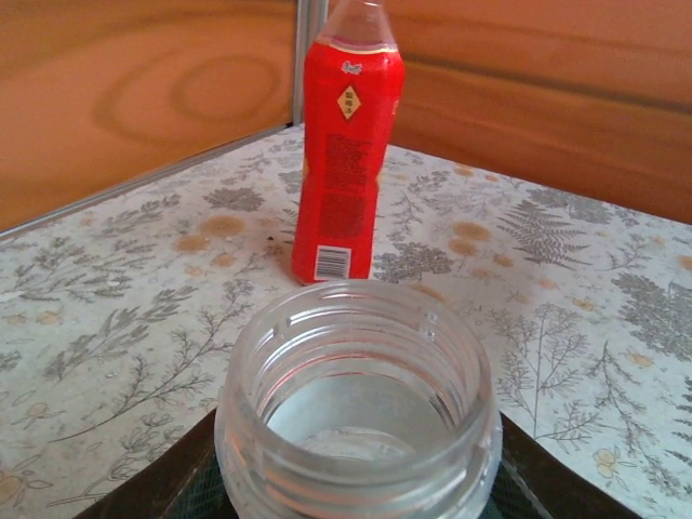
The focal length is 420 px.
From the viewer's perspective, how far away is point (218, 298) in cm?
30.8

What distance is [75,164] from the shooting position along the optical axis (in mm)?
425

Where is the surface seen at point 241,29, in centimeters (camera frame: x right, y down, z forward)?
(-14.4, -31.4, 57.5)

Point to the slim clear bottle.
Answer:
(356, 400)

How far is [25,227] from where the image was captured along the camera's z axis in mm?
367

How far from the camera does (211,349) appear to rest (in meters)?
0.267

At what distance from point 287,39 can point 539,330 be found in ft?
1.917

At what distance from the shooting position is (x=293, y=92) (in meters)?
0.728

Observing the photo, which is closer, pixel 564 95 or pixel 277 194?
pixel 277 194

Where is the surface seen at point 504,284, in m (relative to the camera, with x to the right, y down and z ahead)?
(0.137, 0.023, 0.366)

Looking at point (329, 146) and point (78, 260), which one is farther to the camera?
point (78, 260)

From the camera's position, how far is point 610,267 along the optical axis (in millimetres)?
413

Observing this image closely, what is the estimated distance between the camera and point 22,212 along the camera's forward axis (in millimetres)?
391

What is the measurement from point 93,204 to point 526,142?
0.562 meters

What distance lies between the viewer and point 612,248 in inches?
17.69

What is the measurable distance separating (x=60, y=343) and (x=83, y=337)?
0.042 feet

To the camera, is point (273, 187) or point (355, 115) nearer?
point (355, 115)

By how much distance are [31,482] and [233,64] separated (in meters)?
0.540
